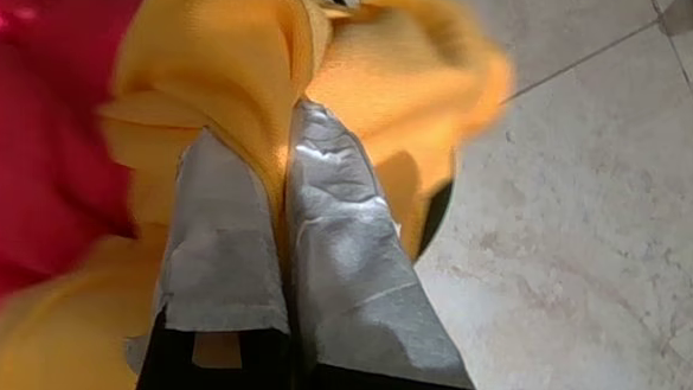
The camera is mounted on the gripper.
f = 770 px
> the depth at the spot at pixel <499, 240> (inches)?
30.1 in
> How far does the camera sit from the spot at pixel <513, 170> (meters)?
0.762 m
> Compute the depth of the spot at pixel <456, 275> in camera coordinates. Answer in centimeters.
75.3 cm
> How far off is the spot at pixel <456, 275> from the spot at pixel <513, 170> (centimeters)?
11.3 cm
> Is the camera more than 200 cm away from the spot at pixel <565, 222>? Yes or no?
no
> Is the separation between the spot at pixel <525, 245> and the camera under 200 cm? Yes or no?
yes
